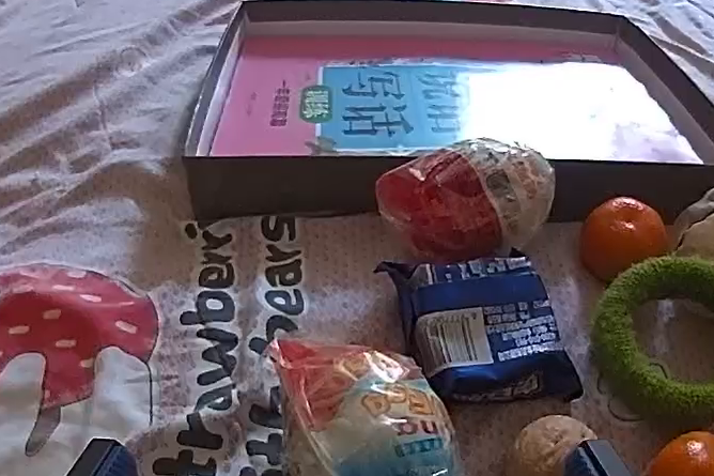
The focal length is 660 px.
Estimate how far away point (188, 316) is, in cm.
26.2
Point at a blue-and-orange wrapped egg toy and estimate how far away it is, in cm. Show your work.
Location: (373, 444)
Edges: (285, 458), (453, 427)
Size in pixels = √((453 − 285)² + (458 − 427)²) = 171 px
Actual size ≈ 5.1 cm
Distance from the camera = focal length × actual size / size in pixels = 660 × 5.1 / 171 = 19.7 cm
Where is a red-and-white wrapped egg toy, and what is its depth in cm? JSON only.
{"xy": [464, 198], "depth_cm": 26.0}
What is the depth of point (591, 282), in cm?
28.5
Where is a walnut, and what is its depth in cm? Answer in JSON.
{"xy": [546, 462], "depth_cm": 20.3}
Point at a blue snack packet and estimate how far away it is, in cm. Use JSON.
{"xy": [491, 328], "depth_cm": 23.9}
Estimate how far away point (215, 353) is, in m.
0.249
